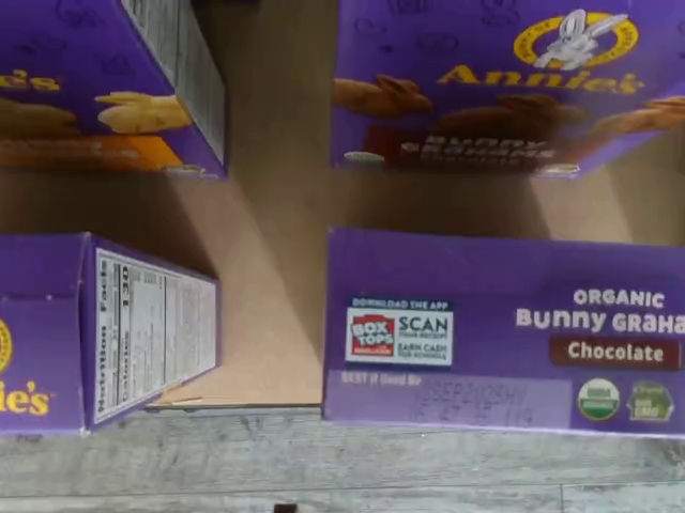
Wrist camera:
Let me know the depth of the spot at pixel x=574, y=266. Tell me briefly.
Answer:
Somewhere near 0.153m.
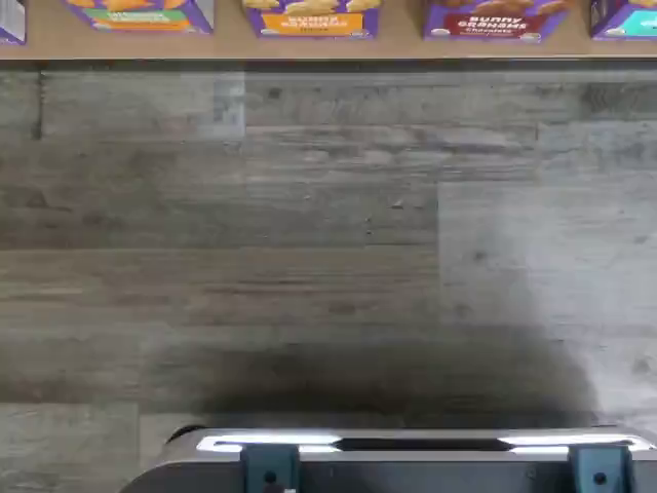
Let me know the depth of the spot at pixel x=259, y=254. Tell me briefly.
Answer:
Somewhere near 0.797m.
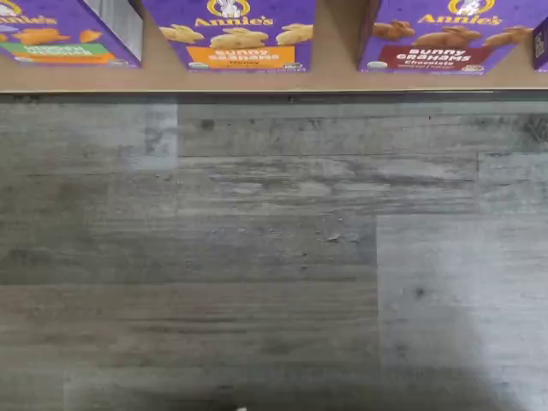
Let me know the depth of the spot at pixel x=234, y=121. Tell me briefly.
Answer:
Somewhere near 0.648m.
